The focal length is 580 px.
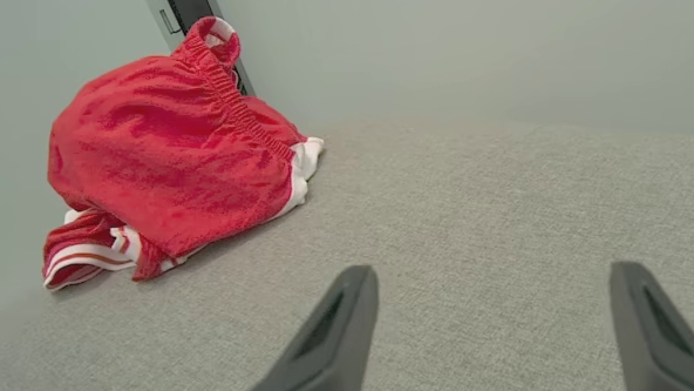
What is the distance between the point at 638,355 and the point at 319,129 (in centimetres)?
54.4

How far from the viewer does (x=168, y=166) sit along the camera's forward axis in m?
0.416

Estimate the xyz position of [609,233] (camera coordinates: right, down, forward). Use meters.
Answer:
(0.142, 0.020, 0.296)

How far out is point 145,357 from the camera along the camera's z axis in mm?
351

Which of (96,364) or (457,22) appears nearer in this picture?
(96,364)

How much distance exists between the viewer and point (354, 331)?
0.094m

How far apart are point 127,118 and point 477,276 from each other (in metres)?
0.266

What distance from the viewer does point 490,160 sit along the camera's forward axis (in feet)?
1.381

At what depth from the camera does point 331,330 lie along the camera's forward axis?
3.63 inches

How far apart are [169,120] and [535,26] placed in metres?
0.502

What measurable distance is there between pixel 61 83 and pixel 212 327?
631mm

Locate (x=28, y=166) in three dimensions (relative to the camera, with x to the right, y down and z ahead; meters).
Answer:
(-0.406, -0.036, 0.855)

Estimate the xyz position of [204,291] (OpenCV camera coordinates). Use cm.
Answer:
(-8.7, 6.1, 38.7)

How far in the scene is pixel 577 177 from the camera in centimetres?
36.0

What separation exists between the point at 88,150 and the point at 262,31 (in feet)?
2.467

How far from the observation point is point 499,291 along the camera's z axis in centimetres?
28.4

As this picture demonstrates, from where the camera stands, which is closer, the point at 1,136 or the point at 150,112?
the point at 150,112

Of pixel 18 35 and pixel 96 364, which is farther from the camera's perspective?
pixel 18 35

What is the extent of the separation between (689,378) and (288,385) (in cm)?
5.6

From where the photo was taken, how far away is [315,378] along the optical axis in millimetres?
82

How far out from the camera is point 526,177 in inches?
14.90

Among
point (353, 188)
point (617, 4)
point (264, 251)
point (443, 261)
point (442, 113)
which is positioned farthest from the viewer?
point (442, 113)

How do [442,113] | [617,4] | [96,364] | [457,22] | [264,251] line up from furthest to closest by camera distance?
1. [442,113]
2. [457,22]
3. [617,4]
4. [264,251]
5. [96,364]
